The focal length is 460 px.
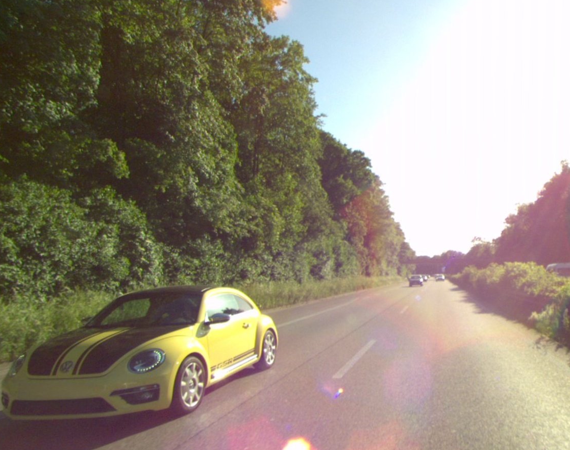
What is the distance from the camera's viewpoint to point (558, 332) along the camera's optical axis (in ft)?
30.3

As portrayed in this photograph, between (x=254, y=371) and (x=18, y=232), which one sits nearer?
(x=254, y=371)

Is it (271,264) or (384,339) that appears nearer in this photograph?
(384,339)

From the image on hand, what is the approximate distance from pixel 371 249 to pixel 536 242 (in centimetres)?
2799

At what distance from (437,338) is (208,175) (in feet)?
56.0

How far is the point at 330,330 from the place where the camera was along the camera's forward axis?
1429cm

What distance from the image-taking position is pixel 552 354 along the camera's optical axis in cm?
782

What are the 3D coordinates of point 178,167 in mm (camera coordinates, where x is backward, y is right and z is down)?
(-22960, -4065, -2355)

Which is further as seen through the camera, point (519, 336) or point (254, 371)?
point (519, 336)

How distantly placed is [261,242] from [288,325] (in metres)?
13.6

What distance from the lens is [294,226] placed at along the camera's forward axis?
32.9 metres

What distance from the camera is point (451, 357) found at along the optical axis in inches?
329

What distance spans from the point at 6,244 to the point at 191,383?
10.6m

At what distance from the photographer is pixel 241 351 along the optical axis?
736 cm

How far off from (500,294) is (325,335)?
11.8 m

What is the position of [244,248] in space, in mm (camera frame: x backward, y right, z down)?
(-30121, -1961, 1466)

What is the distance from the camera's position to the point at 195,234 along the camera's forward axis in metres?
23.8

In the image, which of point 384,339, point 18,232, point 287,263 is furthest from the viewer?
point 287,263

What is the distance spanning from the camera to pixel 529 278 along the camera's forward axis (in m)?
15.6

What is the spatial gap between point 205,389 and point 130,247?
14.4 metres

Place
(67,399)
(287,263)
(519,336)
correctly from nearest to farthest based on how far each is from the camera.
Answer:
(67,399) → (519,336) → (287,263)

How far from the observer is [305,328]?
50.5 ft

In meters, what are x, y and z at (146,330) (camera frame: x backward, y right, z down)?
(-7.82, -1.89, 1.61)
